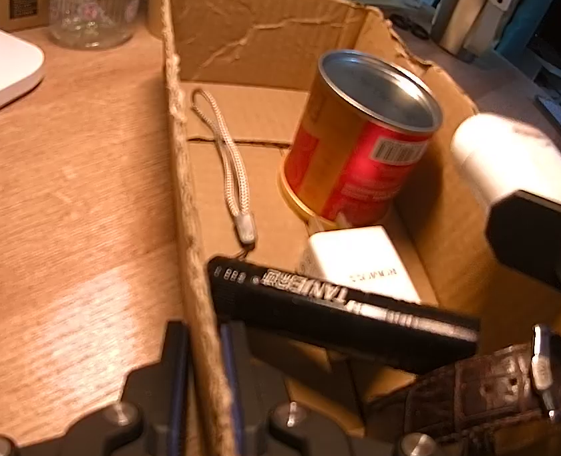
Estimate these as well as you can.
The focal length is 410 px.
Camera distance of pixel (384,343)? around 11.1 cm
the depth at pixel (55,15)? around 20.4 cm
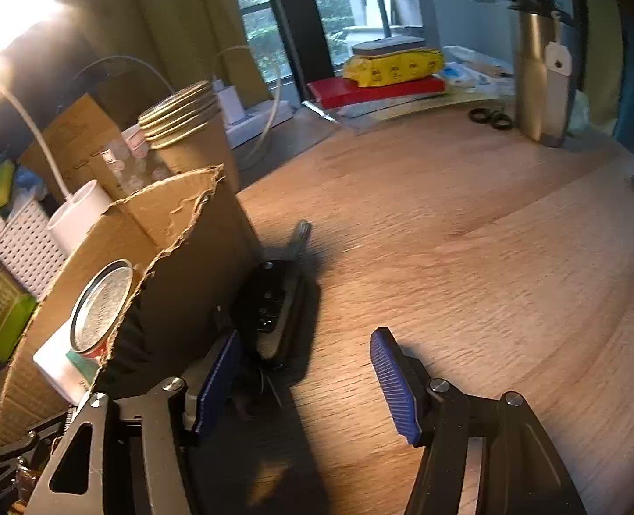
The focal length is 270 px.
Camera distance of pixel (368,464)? around 9.1 cm
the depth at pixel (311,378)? around 12.5 cm
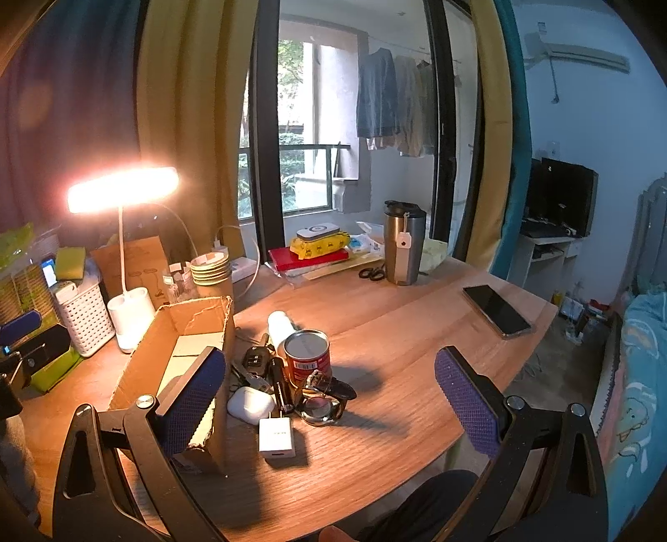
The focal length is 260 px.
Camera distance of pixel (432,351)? around 35.0 cm
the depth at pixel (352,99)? around 201.3 cm
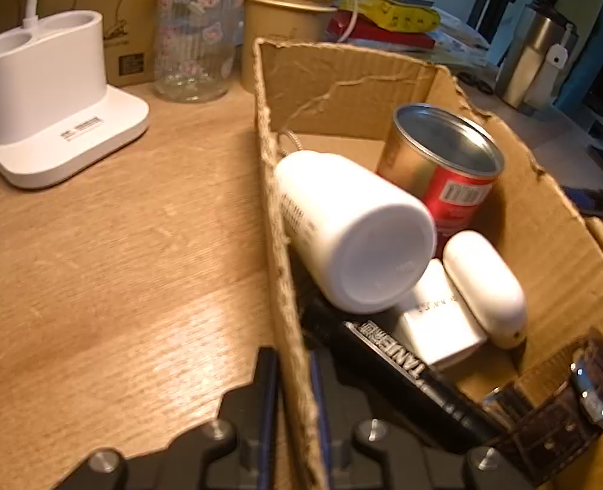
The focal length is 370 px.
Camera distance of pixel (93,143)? around 17.6 cm
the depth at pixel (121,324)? around 12.5 cm
